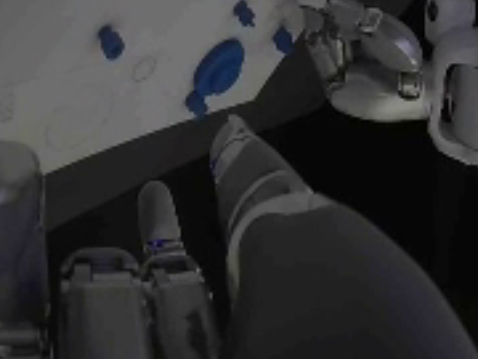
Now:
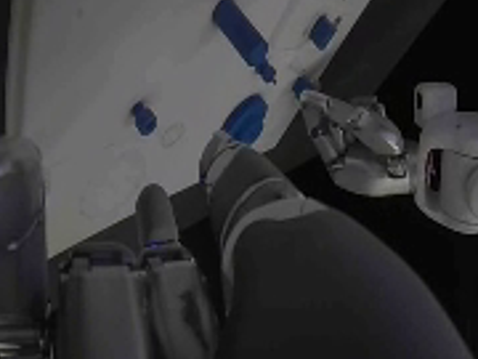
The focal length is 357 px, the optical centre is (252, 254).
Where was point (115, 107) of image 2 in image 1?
[81, 30]
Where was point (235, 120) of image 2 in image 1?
[209, 63]
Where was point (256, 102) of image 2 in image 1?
[233, 46]
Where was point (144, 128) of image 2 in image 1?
[110, 52]
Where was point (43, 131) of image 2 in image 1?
[6, 46]
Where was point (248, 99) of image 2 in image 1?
[224, 42]
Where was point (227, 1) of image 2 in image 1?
out of view
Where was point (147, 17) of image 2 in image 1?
out of view
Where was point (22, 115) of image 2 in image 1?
out of view
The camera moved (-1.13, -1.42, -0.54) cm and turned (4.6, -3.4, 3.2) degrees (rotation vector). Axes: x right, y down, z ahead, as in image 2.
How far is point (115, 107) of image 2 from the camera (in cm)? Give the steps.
Same point in image 1: (81, 30)
Lens distortion: too large to triangulate
Depth by eye: about 19.4 cm
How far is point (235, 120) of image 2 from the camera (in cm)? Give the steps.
Same point in image 1: (209, 63)
Lens distortion: too large to triangulate
Depth by eye: about 33.9 cm
